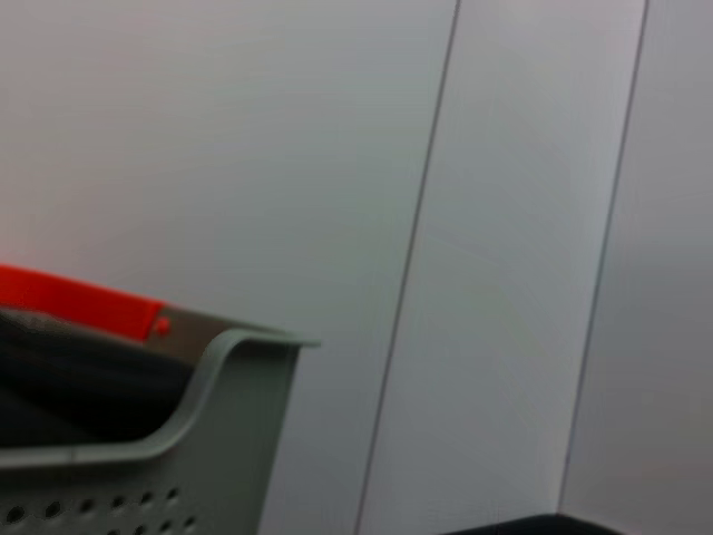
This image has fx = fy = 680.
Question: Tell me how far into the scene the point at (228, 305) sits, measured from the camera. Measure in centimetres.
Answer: 49.9

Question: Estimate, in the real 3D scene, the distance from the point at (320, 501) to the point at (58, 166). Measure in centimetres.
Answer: 34.4

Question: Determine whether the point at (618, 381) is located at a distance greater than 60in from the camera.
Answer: Nope.

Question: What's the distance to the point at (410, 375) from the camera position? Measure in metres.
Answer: 0.648

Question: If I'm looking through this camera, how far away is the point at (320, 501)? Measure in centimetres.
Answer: 58.0

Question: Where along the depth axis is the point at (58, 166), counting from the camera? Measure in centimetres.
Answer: 40.6

